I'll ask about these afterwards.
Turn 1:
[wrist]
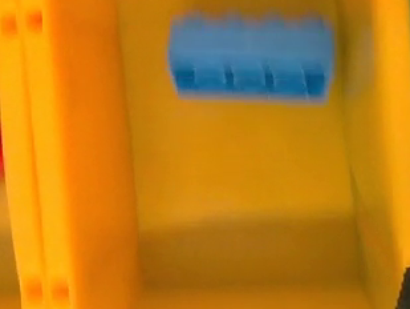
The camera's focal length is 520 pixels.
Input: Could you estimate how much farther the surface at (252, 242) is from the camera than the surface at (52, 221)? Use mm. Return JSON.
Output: {"estimate_mm": 72}
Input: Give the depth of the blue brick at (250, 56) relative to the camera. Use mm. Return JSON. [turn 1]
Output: {"estimate_mm": 194}
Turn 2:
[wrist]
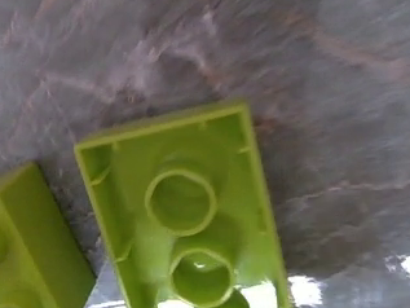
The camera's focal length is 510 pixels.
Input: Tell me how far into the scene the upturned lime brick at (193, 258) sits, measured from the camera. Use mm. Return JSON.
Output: {"estimate_mm": 102}
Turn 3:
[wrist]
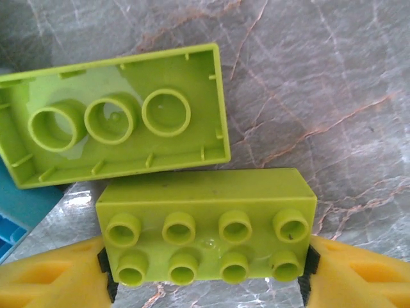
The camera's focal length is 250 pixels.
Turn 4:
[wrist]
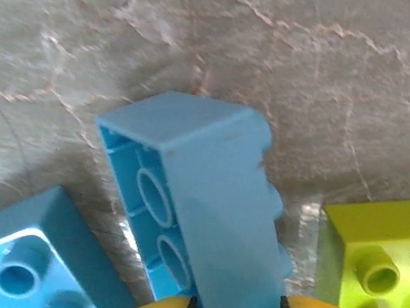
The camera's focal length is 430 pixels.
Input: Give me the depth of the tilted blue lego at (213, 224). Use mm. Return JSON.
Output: {"estimate_mm": 80}
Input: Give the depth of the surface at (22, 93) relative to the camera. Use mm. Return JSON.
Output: {"estimate_mm": 101}
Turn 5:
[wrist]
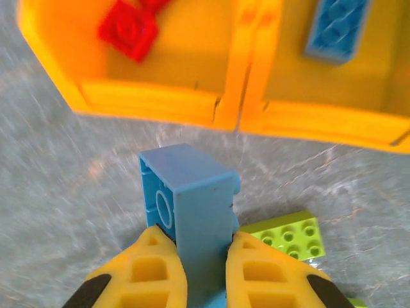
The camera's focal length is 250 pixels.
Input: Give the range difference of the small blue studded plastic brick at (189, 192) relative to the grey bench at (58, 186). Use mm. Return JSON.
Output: {"estimate_mm": -153}
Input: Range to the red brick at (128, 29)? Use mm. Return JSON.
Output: {"estimate_mm": 179}
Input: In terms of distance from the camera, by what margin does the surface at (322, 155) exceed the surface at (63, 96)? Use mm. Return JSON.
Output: {"estimate_mm": 35}
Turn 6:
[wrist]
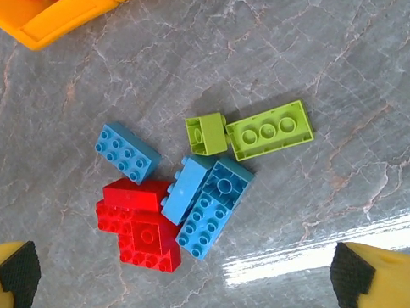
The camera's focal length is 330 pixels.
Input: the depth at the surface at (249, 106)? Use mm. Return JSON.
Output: {"estimate_mm": 280}
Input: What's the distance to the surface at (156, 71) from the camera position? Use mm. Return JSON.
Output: {"estimate_mm": 309}
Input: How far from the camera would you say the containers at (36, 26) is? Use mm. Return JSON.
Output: {"estimate_mm": 302}
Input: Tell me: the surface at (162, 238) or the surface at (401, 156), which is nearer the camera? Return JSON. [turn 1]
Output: {"estimate": "surface at (401, 156)"}
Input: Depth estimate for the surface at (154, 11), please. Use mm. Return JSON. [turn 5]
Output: {"estimate_mm": 187}
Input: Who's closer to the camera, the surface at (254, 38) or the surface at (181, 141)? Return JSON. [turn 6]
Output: {"estimate": "surface at (254, 38)"}
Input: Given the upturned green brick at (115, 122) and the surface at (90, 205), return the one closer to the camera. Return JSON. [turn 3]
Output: {"estimate": "upturned green brick at (115, 122)"}
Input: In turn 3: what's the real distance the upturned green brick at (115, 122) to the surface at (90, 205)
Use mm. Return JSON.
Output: {"estimate_mm": 40}
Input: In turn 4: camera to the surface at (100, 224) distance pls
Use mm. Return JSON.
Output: {"estimate_mm": 114}
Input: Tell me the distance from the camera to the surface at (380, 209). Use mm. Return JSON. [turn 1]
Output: {"estimate_mm": 183}
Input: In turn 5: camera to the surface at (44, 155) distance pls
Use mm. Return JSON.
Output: {"estimate_mm": 218}
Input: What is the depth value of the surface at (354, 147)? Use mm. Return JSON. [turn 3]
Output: {"estimate_mm": 86}
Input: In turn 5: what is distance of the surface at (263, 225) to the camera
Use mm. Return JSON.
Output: {"estimate_mm": 201}
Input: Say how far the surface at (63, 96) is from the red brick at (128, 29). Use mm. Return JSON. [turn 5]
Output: {"estimate_mm": 65}
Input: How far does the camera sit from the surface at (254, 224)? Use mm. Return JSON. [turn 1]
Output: {"estimate_mm": 241}
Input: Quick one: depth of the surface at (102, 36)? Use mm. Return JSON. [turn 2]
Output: {"estimate_mm": 98}
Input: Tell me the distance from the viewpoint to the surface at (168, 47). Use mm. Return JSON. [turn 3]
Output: {"estimate_mm": 73}
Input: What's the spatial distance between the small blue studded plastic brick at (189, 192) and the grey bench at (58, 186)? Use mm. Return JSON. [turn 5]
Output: {"estimate_mm": 200}
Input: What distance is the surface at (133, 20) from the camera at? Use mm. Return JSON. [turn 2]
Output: {"estimate_mm": 97}
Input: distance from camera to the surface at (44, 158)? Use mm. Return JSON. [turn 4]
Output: {"estimate_mm": 107}
